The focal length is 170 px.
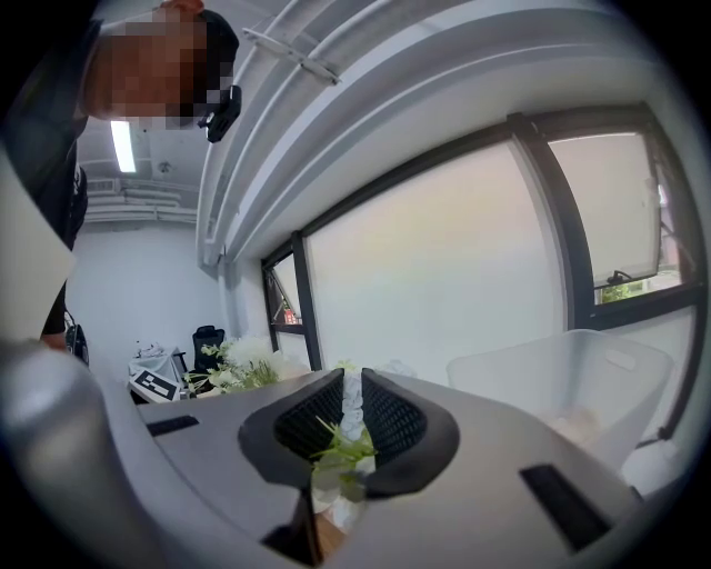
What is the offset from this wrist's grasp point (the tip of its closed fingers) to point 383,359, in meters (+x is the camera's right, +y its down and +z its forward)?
(0.183, 0.408, 0.872)

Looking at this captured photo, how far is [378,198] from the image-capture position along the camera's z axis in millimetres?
928

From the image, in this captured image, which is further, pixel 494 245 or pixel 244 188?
pixel 244 188

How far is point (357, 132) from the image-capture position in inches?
22.72

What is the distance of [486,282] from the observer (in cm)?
61.3

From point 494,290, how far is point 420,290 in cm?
34.4

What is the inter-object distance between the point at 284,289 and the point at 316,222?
858 millimetres

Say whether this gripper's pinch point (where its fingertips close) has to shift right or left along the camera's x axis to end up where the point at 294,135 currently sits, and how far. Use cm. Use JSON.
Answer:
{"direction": "left", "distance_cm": 30.3}

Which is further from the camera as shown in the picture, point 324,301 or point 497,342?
point 324,301

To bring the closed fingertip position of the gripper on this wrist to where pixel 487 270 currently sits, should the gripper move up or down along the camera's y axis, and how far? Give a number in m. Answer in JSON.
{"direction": "up", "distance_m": 0.114}

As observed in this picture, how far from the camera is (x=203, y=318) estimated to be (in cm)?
192.2

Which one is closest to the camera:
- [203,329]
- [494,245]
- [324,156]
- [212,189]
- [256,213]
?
[494,245]

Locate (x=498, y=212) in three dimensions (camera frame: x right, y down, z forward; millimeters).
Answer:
(605, -305, 552)

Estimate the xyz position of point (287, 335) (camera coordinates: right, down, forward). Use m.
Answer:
(-0.746, 0.551, 1.726)

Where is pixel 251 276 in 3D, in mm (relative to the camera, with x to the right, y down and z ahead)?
(-1241, -104, 1825)

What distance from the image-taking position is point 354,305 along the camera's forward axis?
3.613 ft

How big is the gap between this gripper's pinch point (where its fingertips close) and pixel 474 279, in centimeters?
75.8

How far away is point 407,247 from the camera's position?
2.767 ft

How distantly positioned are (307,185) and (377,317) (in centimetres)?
85.2

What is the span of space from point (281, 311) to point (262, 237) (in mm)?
889

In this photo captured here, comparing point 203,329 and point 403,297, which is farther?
point 203,329

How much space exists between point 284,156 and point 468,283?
1.17 m

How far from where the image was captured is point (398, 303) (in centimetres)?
89.9

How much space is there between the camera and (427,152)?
0.65m

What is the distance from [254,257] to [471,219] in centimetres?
205.0

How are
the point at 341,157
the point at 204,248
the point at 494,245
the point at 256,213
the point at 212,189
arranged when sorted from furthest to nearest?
the point at 204,248 > the point at 256,213 > the point at 212,189 > the point at 341,157 > the point at 494,245

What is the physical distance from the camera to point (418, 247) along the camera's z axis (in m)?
0.81
